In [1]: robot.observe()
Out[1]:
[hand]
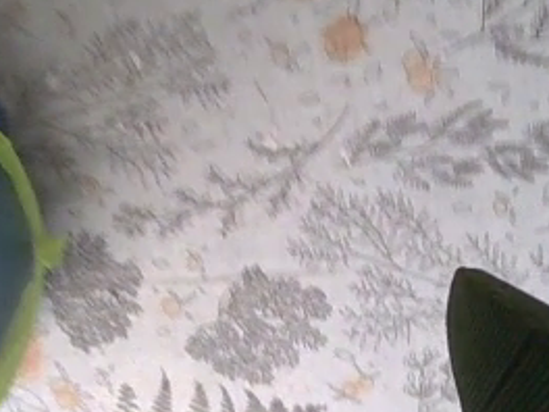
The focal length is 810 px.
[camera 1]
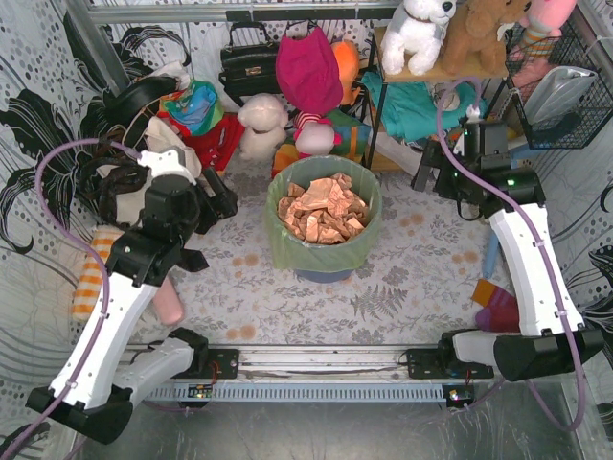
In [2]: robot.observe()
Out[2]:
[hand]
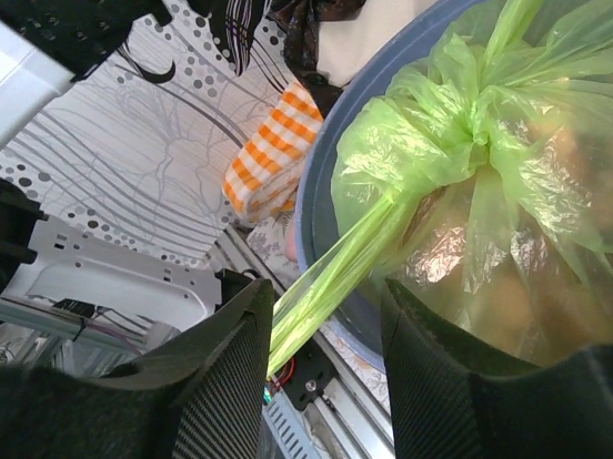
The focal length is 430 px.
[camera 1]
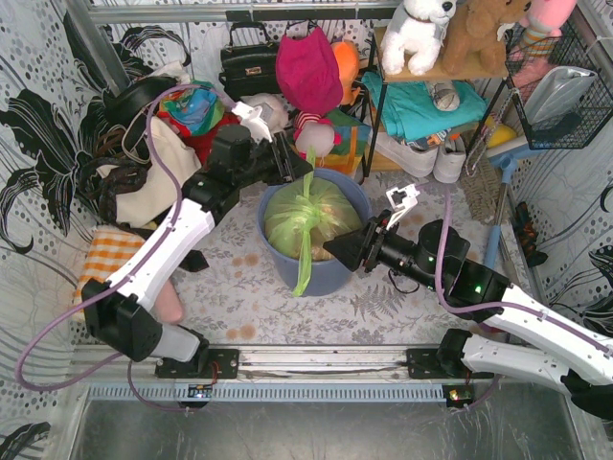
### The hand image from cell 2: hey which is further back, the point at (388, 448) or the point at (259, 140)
The point at (259, 140).

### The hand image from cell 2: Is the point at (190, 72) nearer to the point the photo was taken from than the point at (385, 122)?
No.

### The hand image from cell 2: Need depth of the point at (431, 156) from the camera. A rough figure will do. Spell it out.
One hundred eighty-five millimetres.

